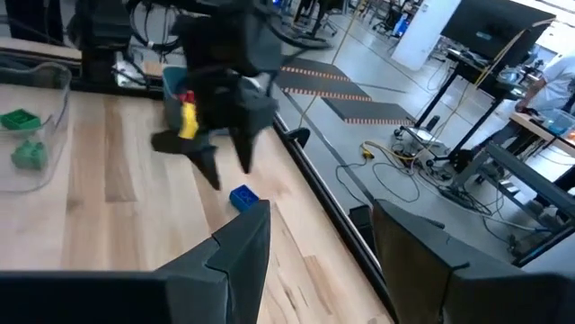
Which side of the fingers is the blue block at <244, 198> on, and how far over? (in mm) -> 88 to the left
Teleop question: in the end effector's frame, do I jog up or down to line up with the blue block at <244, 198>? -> down
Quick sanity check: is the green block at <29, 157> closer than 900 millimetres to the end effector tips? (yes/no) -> Yes
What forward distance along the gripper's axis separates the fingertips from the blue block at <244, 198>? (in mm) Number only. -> 336
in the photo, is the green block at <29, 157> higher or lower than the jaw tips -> Higher
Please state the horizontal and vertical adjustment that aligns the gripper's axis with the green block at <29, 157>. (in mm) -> 342 to the left, 64 down
